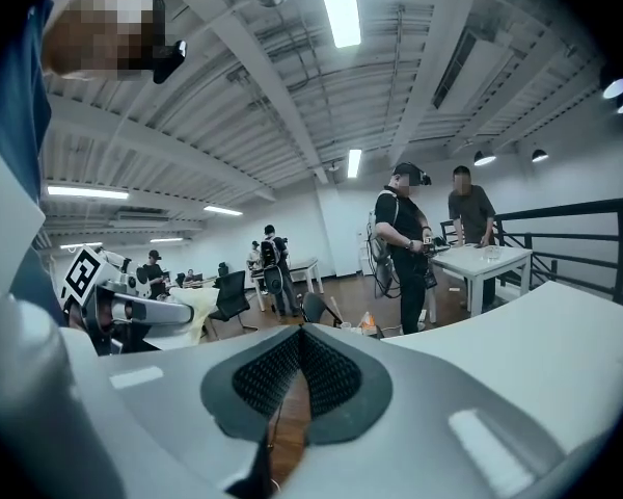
**Question:** The surface at <305, 255> is how far from the camera?
**Answer:** approximately 407 cm

**Question:** Say which is more distant from the camera: the surface at <224, 219> or the surface at <340, 308>.
**Answer:** the surface at <224, 219>

**Question:** How far from the camera would you say the surface at <323, 172> is?
**Answer:** approximately 309 cm

